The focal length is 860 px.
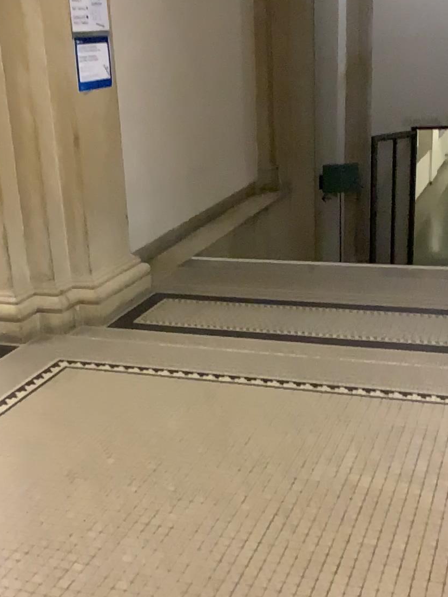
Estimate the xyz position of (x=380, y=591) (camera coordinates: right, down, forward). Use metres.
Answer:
(0.45, 0.85, 2.49)

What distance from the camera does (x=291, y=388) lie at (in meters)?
3.96

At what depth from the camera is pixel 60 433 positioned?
3615 millimetres

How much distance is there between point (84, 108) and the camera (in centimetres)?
483

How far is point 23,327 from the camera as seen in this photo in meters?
4.89

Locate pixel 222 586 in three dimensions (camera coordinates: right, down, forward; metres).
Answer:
(0.00, 0.86, 2.54)

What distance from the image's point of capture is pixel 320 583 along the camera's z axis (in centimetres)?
254

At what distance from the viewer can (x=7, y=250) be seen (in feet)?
15.9

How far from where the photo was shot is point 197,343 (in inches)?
179

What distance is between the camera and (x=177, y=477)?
320 centimetres

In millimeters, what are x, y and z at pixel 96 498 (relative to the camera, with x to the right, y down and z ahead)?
(-458, 719, 3076)

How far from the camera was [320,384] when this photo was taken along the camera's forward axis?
3984 millimetres
